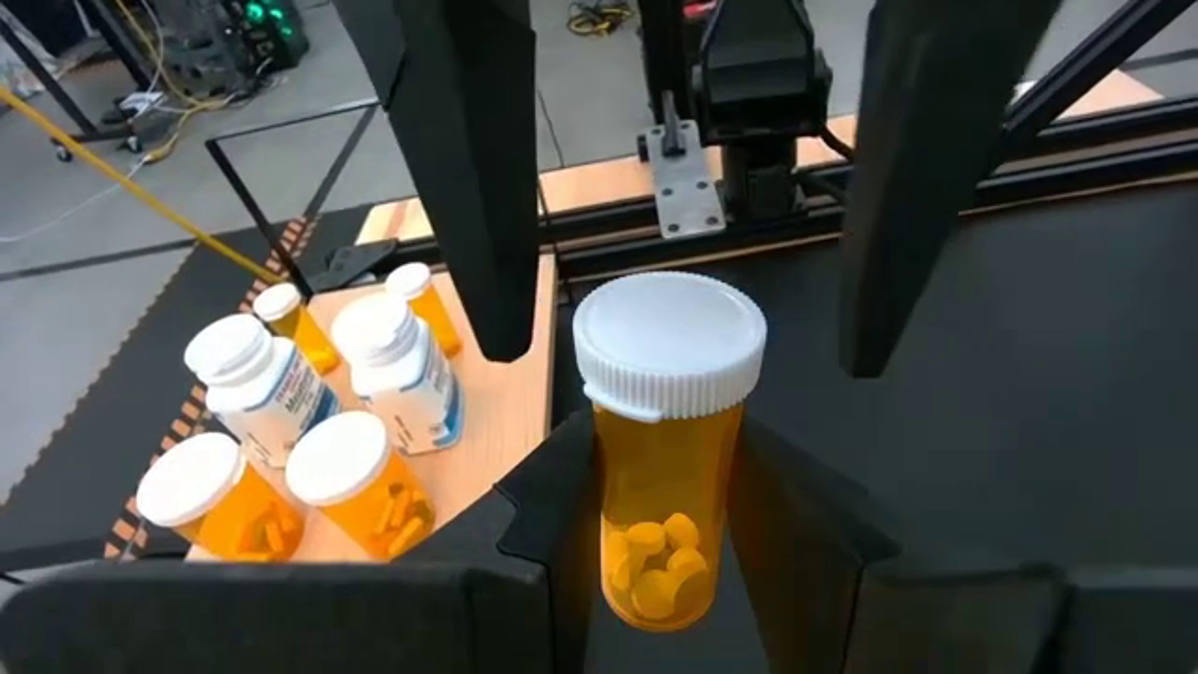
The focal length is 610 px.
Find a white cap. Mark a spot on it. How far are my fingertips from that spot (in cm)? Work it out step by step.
Where the fingertips would meet: at (660, 449), depth ≈ 11.0 cm
White cap: at (667, 326), depth ≈ 7.9 cm
Forward = object depth - fingertip depth = 7.9 - 11.0 = -3.1 cm
Right of the fingertips ≈ -0.2 cm
Down from the fingertips ≈ -2.1 cm
Total distance = √(forward² + right² + down²) = √((-3.1)² + (-0.2)² + (-2.1)²) = 3.7 cm
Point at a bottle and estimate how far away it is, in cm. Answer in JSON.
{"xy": [268, 399], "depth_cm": 31.3}
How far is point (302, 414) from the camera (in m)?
0.334
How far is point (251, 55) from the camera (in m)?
3.596
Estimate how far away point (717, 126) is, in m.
0.433
